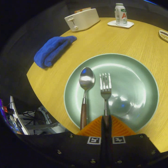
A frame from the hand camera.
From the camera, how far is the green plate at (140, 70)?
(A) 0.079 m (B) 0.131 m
B
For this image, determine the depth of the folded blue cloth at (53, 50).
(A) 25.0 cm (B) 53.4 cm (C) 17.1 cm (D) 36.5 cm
A
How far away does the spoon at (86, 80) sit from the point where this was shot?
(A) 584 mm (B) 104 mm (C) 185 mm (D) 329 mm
C
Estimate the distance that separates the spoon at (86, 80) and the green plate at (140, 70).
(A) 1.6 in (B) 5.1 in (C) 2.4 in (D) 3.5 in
B
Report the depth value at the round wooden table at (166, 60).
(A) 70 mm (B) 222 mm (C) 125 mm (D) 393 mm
C
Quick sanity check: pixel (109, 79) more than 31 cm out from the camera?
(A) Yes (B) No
B
